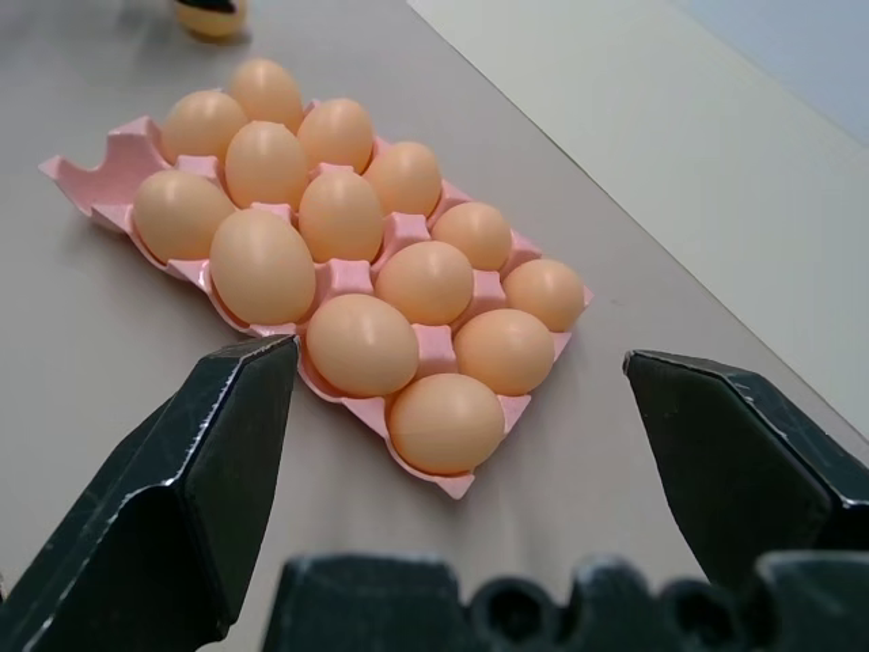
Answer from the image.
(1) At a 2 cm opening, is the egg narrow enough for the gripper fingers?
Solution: nope
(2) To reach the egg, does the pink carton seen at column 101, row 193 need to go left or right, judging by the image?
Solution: right
